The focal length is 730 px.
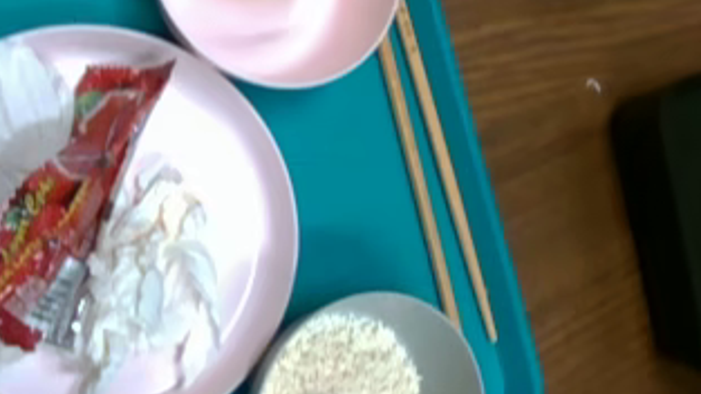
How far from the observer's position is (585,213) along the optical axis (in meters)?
0.457

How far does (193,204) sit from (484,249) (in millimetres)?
171

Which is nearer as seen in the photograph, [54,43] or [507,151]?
[54,43]

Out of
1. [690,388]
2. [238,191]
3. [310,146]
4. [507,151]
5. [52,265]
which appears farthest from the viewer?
[690,388]

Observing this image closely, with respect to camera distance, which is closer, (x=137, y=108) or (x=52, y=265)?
(x=52, y=265)

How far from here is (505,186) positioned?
0.432 meters

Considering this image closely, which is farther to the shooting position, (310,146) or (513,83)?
(513,83)

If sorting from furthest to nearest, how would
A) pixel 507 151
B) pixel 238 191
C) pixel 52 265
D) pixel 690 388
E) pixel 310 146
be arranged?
1. pixel 690 388
2. pixel 507 151
3. pixel 310 146
4. pixel 238 191
5. pixel 52 265

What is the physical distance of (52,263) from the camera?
0.288 meters

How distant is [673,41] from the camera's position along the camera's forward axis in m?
0.492

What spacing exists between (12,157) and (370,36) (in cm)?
16.8

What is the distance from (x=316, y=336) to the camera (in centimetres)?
36.6

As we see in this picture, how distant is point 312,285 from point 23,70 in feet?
0.563

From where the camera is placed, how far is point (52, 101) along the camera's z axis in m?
0.306

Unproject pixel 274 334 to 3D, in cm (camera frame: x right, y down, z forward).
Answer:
(-3.7, 6.5, 34.2)

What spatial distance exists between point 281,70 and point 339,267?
0.110 m

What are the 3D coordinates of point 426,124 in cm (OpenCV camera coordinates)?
(4.0, -3.9, 40.3)

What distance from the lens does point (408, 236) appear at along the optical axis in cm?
39.9

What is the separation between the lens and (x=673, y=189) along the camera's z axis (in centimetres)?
43.0

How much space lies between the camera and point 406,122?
39.6 centimetres

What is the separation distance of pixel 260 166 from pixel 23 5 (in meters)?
0.130

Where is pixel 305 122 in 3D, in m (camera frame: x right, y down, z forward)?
(-0.024, -0.038, 0.376)
